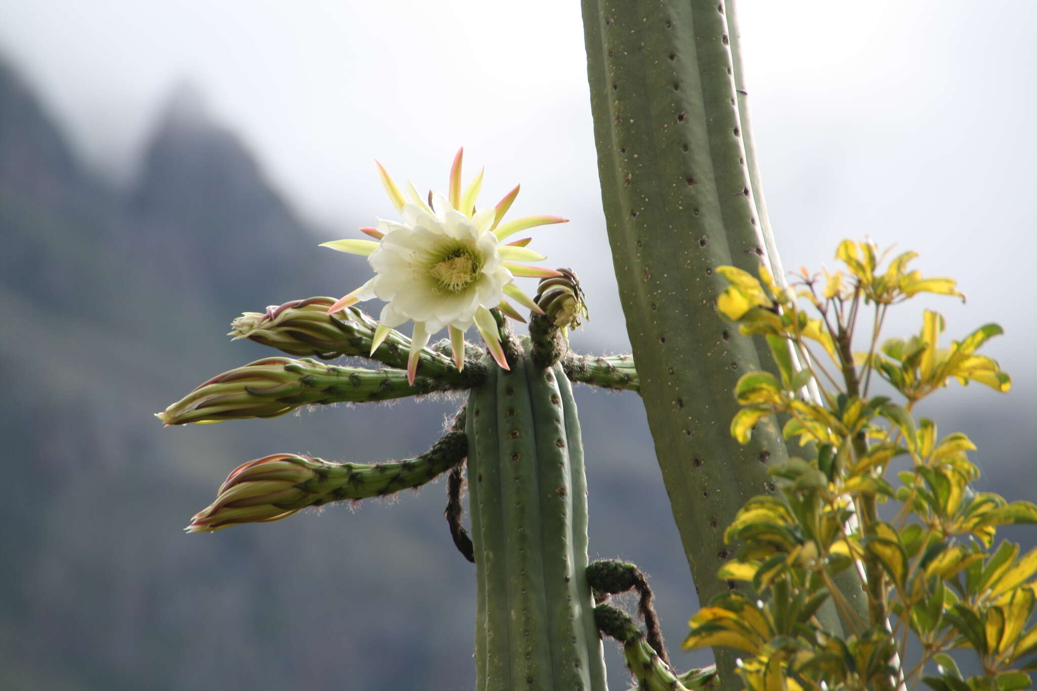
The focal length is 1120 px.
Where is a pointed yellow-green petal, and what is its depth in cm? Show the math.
Location: (526, 224)
Edges: (493, 232), (567, 218)
Size in the image = sqrt((567 - 493)**2 + (232 - 218)**2) = 75 px
True size ~ 4.5 cm
Depth = focal length * true size / size in the image = 1120 * 4.5 / 75 = 67.2 cm
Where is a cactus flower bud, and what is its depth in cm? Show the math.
Location: (317, 483)
Edges: (185, 528), (467, 452)
Size in the image = sqrt((467 - 185)**2 + (528 - 452)**2) = 292 px
True size ~ 19.2 cm
Depth = focal length * true size / size in the image = 1120 * 19.2 / 292 = 73.6 cm
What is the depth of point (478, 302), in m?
0.643
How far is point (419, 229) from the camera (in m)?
0.650
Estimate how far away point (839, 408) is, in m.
0.445
